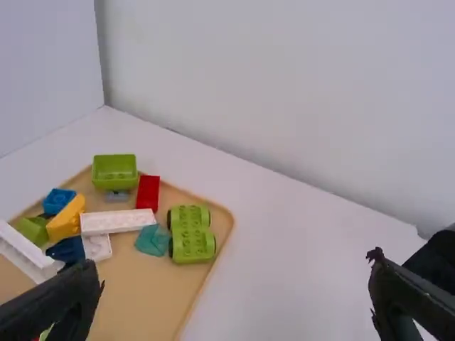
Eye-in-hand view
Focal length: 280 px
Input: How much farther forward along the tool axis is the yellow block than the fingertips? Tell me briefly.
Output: About 21.7 centimetres.
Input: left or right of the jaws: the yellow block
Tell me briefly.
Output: Hmm, left.
